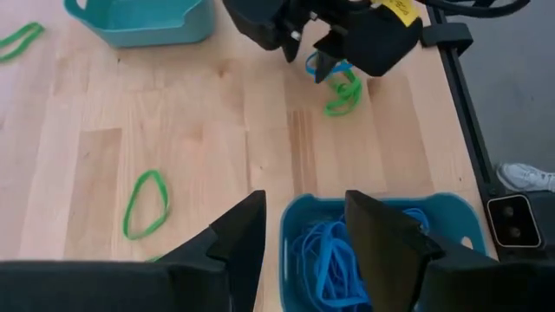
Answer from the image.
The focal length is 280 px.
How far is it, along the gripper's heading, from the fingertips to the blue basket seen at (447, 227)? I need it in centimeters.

approx. 11.1cm

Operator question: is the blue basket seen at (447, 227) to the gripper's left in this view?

no

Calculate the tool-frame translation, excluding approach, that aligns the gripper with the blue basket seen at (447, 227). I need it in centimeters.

13.5cm to the right, 8.3cm down

